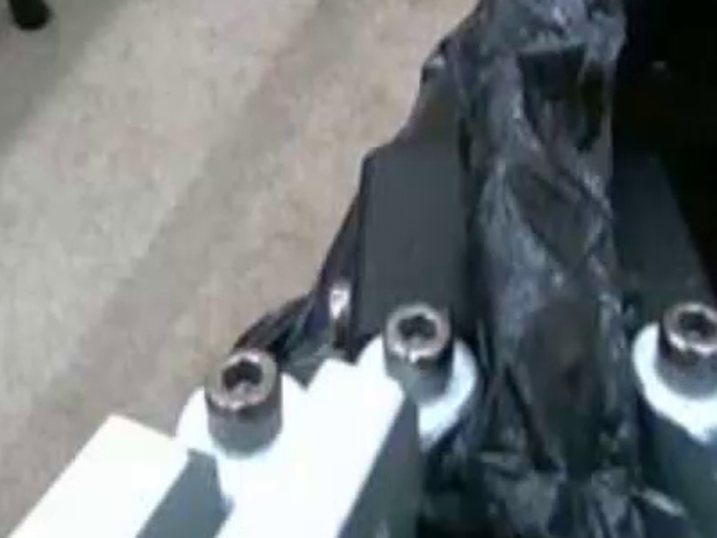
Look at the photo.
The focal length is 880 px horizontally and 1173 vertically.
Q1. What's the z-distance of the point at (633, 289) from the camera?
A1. 10.1 cm

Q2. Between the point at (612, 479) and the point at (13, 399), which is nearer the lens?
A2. the point at (612, 479)

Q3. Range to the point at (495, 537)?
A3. 9.2 cm

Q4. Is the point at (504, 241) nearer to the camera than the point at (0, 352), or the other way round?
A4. the point at (504, 241)

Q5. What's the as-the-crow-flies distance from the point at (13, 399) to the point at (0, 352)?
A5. 2.9 cm

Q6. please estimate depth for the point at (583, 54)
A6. 10.4 cm

